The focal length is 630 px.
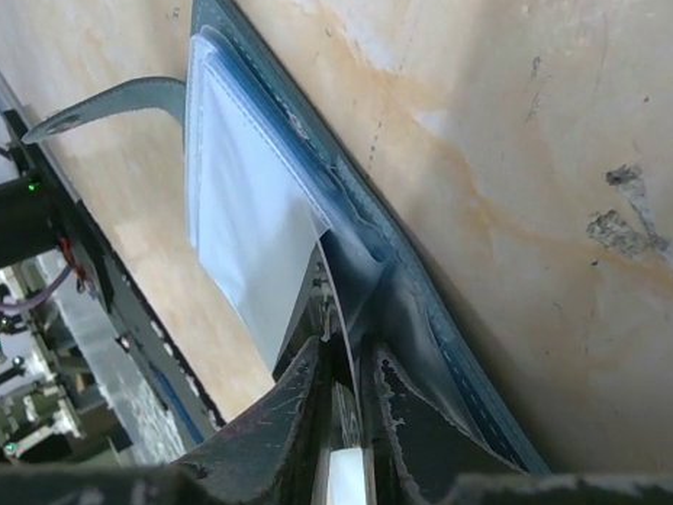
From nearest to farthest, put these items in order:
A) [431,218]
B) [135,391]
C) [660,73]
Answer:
[660,73], [431,218], [135,391]

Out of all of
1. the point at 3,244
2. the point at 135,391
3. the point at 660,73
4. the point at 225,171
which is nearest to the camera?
the point at 660,73

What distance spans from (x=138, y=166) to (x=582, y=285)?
22.7cm

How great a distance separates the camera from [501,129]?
0.298 feet

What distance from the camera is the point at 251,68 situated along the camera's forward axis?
0.140 metres

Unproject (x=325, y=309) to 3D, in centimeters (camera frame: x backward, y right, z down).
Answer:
(-14.3, -0.2, 1.3)

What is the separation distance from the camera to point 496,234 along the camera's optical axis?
10.1cm

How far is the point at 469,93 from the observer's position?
93 mm

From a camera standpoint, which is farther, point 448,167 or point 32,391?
point 32,391

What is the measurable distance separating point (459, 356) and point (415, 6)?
6.1 cm

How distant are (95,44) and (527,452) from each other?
0.228 metres

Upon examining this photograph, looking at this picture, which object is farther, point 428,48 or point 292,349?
point 292,349

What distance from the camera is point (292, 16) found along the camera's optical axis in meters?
0.126

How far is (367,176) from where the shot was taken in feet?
0.413

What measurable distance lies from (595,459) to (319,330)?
2.68 inches

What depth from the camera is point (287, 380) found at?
0.364 feet

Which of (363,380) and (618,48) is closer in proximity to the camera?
(618,48)

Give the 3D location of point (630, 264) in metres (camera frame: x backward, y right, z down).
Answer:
(-0.081, 0.039, 0.002)

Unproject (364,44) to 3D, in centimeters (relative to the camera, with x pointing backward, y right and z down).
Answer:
(-10.9, 0.5, -3.6)

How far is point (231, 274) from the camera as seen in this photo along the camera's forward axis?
0.196 meters

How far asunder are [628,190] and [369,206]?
0.056m

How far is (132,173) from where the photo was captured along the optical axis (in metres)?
0.293

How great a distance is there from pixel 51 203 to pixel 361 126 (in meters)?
0.434
